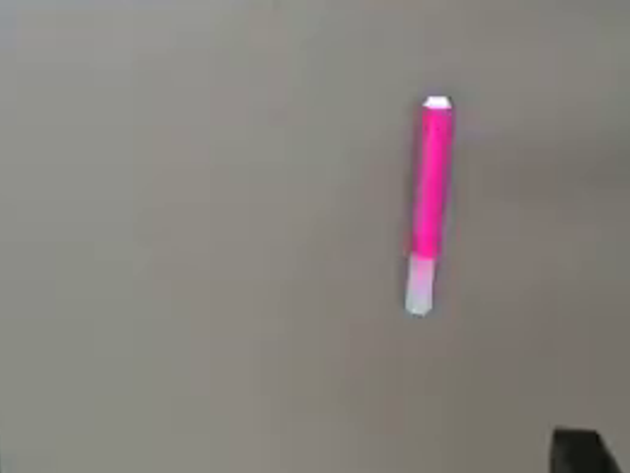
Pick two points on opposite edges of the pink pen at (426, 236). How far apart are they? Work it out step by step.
True span ≈ 13.3 cm
Edge pixels: (420, 315), (439, 98)
Span in the image = √((439 - 420)² + (315 - 98)²) = 218 px
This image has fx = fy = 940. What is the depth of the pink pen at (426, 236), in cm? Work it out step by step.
Depth = focal length × true span / span in the image = 940 × 13.3 / 218 = 57.3 cm
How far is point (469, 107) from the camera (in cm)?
55.0
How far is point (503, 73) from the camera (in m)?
0.545
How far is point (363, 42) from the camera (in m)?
0.545
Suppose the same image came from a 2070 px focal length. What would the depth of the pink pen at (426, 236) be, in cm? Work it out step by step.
Depth = focal length × true span / span in the image = 2070 × 13.3 / 218 = 126.3 cm
